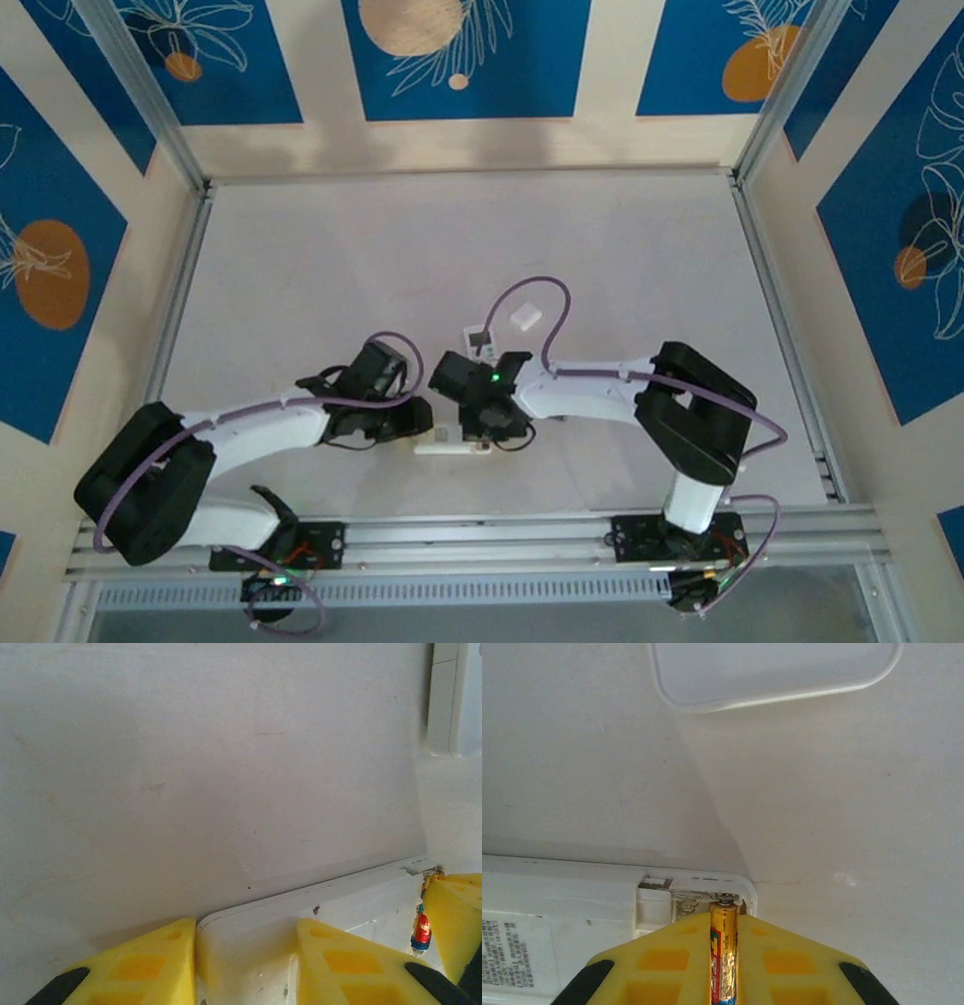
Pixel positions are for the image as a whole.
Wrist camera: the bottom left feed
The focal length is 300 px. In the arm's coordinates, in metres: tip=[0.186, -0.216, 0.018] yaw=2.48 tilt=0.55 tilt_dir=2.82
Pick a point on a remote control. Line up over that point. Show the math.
Remote control: pixel (354, 895)
Where the gripper would land: (246, 933)
Offset right in the picture ~ 0.042 m
Offset up in the picture ~ 0.005 m
Picture right, in the arm's axes = (cos(yaw), sin(yaw)) = (cos(2.48), sin(2.48)) = (-0.789, 0.614)
Picture up, in the arm's axes = (-sin(yaw), cos(yaw)) = (-0.614, -0.789)
Move = offset right * picture right + offset up * picture up = 0.042 * (-0.789, 0.614) + 0.005 * (-0.614, -0.789) = (-0.036, 0.022) m
Goal = tip + move = (0.186, -0.216) + (-0.036, 0.022) = (0.150, -0.194) m
Distance to move = sqrt((-0.036)**2 + 0.022**2) = 0.042 m
Lined up to begin with (within 0.02 m)? 0.042 >= 0.02, so no
